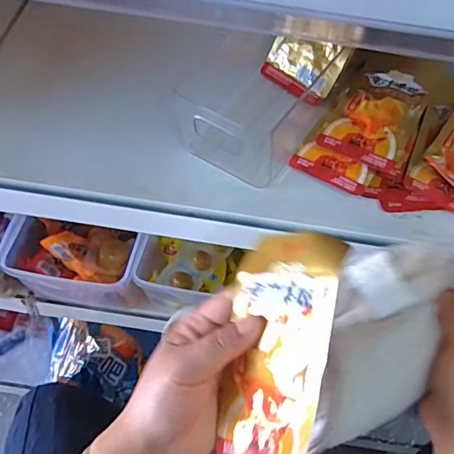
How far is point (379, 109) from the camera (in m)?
0.488
